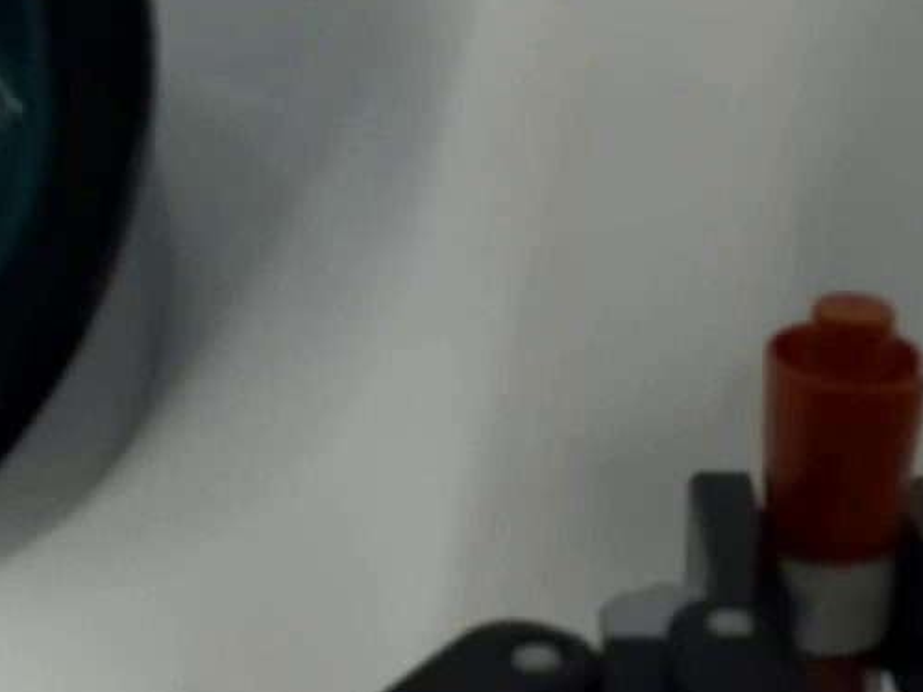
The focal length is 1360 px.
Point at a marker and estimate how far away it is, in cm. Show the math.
Pixel: (846, 435)
Opposite edges: (766, 508), (903, 508)
Span in pixels = 903 - 766 = 137 px
Real span ~ 1.5 cm
Distance from the camera = focal length * real span / span in pixels = 1360 * 1.5 / 137 = 14.9 cm
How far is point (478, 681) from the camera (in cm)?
11.6
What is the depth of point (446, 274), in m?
0.212
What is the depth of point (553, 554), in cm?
21.2
